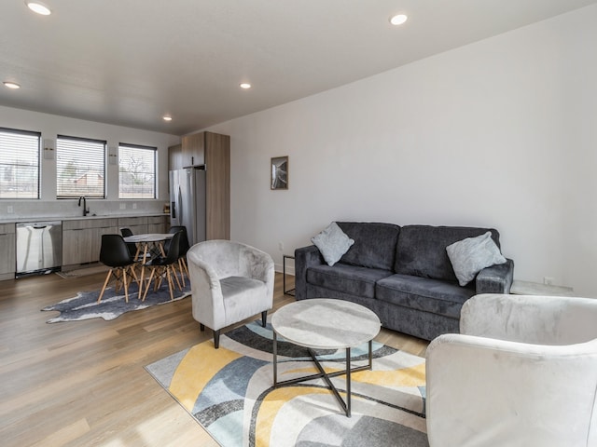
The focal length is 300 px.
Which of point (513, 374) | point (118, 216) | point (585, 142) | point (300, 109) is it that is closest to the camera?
point (513, 374)

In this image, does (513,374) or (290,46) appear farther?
(290,46)

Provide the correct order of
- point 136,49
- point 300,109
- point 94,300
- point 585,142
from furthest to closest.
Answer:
point 300,109, point 94,300, point 136,49, point 585,142

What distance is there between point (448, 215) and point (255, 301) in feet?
7.16

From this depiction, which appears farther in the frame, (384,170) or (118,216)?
(118,216)

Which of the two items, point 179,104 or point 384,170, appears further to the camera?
point 179,104

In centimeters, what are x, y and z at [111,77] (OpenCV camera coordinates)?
(-227, -177, 359)

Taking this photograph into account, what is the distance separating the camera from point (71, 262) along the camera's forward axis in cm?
502

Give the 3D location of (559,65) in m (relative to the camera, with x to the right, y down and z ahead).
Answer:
(2.20, -1.33, 2.50)

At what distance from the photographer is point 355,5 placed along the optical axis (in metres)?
2.28

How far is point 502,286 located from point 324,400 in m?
1.52

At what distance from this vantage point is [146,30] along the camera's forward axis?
2586mm

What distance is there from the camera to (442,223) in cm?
317

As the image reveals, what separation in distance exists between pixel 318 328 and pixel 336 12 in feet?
7.91

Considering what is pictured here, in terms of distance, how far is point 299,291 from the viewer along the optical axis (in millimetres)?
3361

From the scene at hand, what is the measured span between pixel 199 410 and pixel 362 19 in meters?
3.10

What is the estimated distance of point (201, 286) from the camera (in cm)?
252

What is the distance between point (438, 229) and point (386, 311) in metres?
0.99

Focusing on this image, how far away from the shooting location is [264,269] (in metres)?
2.88

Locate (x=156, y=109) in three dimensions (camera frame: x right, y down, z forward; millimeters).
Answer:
(-2325, -1868, 4836)

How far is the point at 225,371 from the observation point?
2145 mm

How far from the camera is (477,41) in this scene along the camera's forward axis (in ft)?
9.39

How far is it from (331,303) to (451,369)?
3.82 feet
